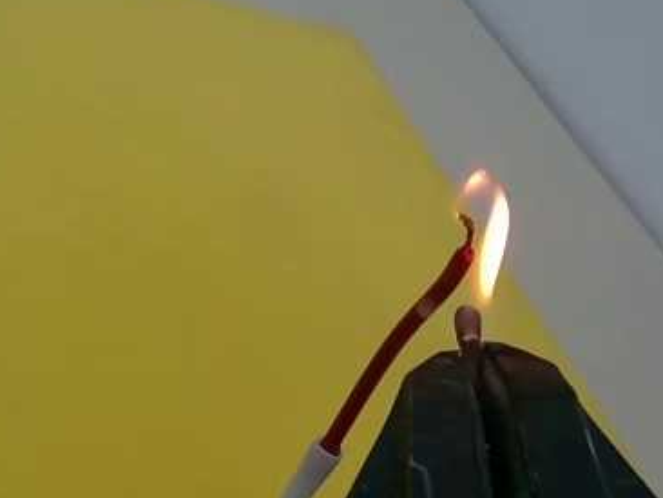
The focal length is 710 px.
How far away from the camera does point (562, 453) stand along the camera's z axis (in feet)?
0.218

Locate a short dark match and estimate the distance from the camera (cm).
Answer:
(466, 326), 11.0 cm

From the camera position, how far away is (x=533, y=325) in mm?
370

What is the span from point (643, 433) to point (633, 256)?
21.0 cm

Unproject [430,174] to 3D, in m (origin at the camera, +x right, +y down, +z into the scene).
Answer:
(0.060, -0.044, 0.424)

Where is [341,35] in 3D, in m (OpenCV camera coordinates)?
(0.008, -0.147, 0.497)

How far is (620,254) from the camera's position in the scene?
536mm

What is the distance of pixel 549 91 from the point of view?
698 mm

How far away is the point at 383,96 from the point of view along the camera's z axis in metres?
0.465

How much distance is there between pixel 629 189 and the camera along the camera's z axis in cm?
62.9

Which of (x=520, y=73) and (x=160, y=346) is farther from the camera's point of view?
(x=520, y=73)

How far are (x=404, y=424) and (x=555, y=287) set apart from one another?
0.386 meters

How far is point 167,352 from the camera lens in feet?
0.778

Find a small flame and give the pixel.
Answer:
(490,238)

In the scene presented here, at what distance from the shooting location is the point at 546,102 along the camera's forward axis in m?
0.701

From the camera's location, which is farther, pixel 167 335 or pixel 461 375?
pixel 167 335

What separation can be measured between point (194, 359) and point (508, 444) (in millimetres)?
183

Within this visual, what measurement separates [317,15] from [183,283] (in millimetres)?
325

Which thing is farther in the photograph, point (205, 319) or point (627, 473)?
point (205, 319)
